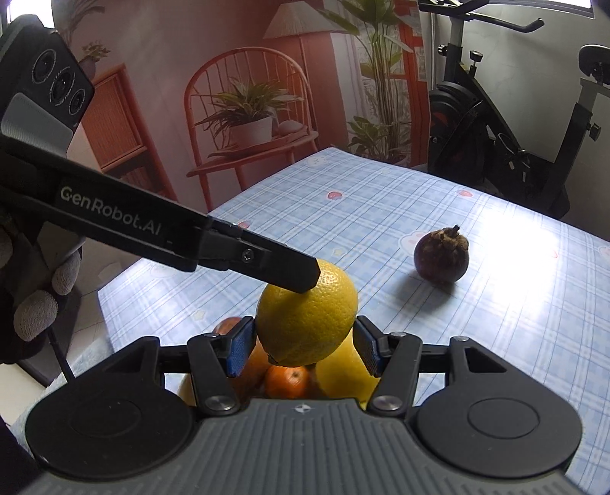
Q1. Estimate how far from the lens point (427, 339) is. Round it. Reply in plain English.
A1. Point (427, 339) sits 24 centimetres from the camera.

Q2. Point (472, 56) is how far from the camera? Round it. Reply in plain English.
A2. The camera is separated from point (472, 56) by 73 centimetres.

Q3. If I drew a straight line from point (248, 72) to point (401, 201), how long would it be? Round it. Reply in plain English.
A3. A string stretched from point (248, 72) to point (401, 201) would measure 65 centimetres.

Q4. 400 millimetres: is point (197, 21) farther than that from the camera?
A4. Yes

